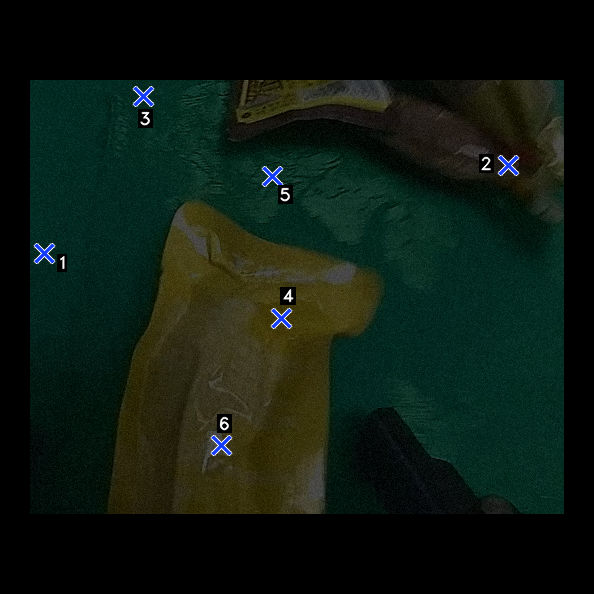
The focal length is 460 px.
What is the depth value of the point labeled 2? roughly 16.5 cm
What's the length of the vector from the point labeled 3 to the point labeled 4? roughly 13.0 cm
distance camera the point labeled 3 roughly 17.6 cm
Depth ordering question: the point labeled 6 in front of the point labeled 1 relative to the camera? yes
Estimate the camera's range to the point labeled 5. roughly 16.5 cm
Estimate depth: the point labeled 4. roughly 10.6 cm
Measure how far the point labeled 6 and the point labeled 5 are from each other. roughly 10.8 cm
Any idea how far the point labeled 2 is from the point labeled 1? roughly 17.6 cm
